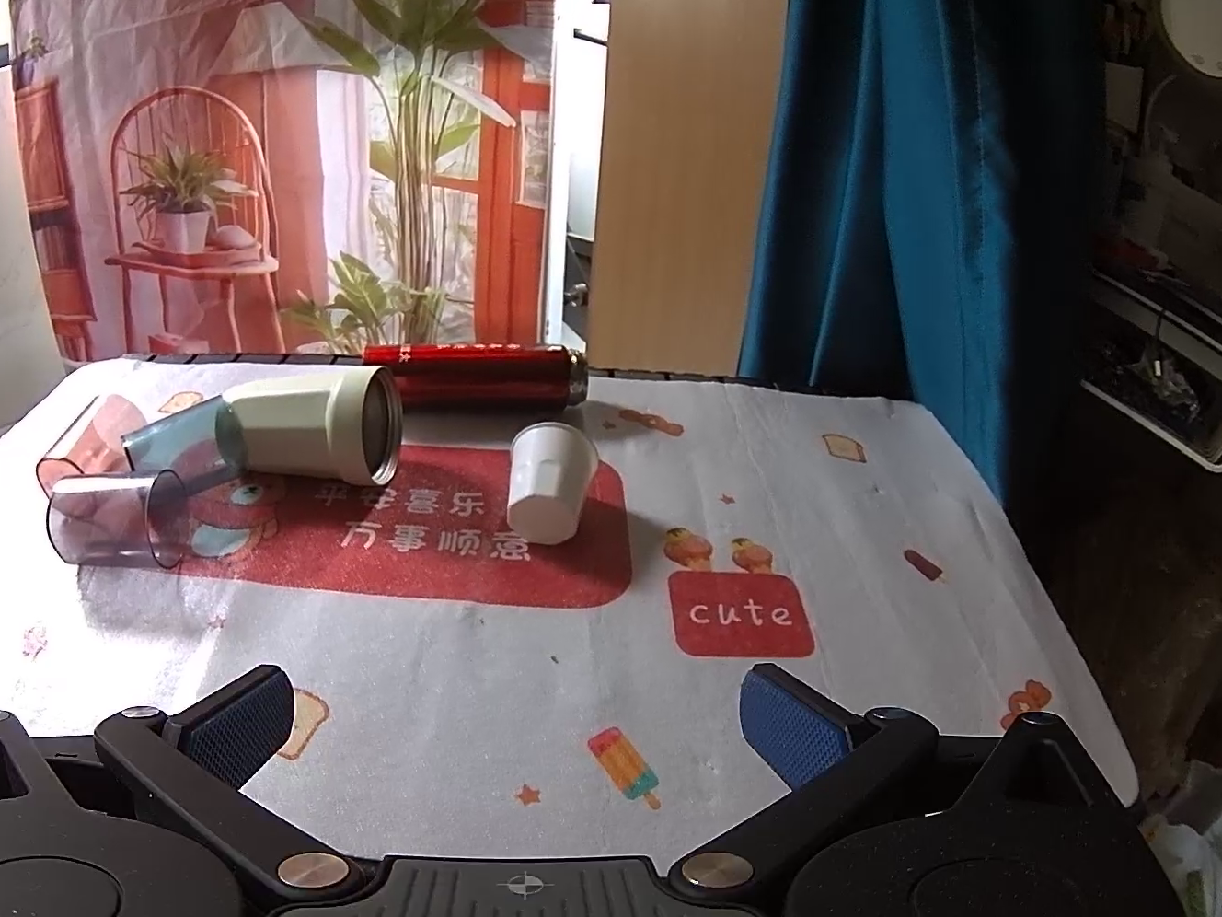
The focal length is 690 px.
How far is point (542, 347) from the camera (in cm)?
59.5
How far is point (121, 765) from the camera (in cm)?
7.2
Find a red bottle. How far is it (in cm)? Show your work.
Location: (434, 377)
Edge pixels: (475, 344), (475, 410)
Apparent size = 410 - 344 = 66 px
Physical size ≈ 5.7 cm
Depth = focal length · physical size / apparent size = 690 · 5.7 / 66 = 59.6 cm
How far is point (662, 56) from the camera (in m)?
0.708
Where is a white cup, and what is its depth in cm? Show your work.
Location: (551, 459)
Edge pixels: (549, 544), (556, 421)
Apparent size = √((556 - 549)² + (544 - 421)²) = 123 px
Physical size ≈ 8.6 cm
Depth = focal length · physical size / apparent size = 690 · 8.6 / 123 = 48.2 cm
